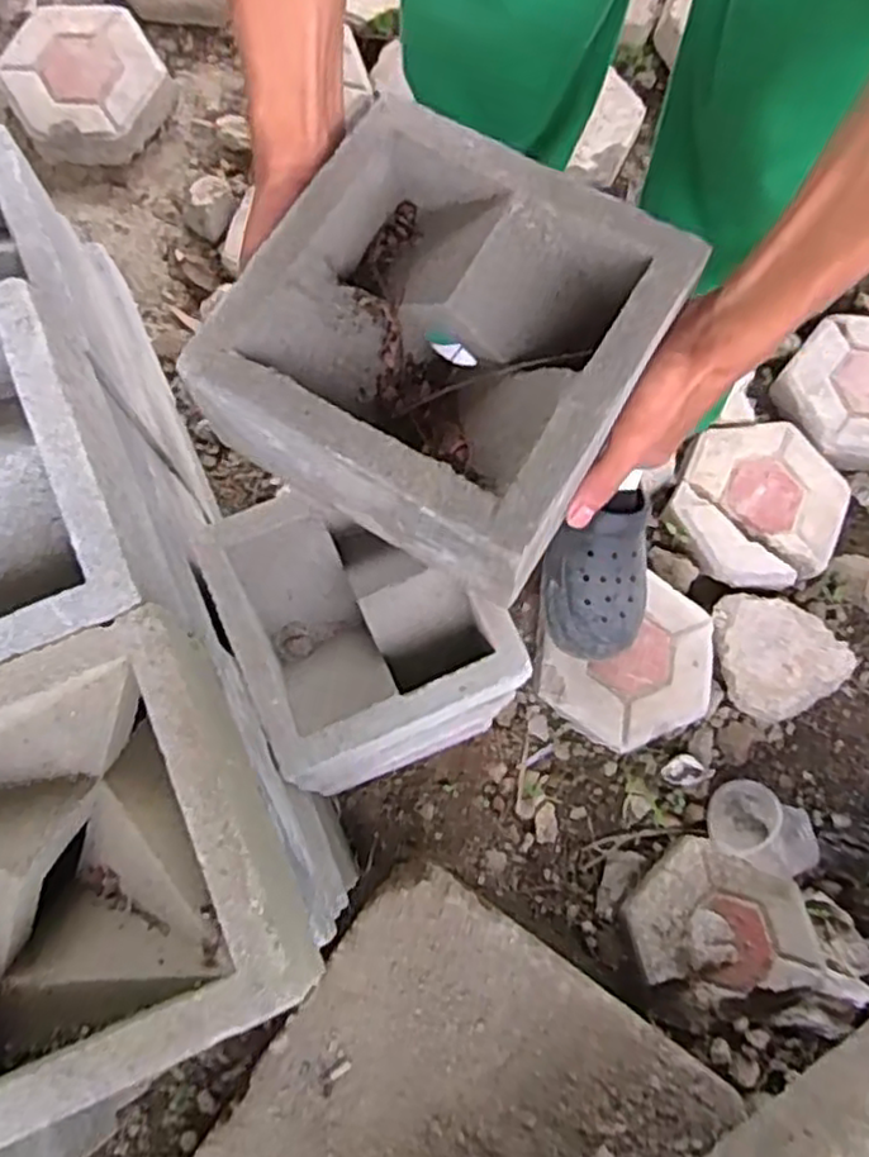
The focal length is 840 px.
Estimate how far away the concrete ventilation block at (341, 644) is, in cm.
63.9
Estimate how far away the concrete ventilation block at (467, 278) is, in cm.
44.7
